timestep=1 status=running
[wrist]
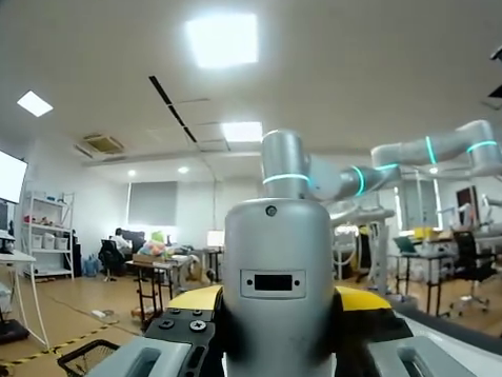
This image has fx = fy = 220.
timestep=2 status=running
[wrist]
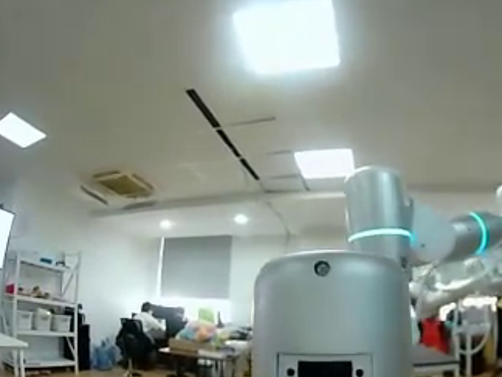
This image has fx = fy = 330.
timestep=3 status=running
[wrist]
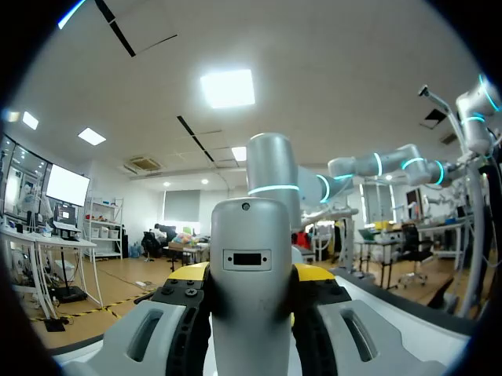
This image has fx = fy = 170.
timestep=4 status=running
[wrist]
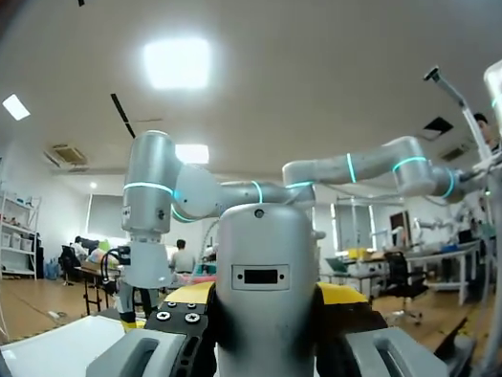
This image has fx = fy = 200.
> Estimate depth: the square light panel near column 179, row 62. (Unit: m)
1.53 m
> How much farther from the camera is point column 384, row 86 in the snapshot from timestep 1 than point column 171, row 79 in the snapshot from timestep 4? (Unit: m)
0.41 m
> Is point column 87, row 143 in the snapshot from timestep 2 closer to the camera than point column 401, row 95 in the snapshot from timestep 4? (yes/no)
no
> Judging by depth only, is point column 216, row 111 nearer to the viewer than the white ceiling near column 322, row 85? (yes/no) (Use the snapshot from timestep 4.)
no
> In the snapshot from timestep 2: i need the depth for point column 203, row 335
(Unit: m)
2.14 m
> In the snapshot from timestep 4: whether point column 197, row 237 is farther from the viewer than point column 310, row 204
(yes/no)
yes
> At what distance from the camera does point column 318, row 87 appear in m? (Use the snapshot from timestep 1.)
2.35 m
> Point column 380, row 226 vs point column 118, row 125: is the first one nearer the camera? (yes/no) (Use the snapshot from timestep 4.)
no
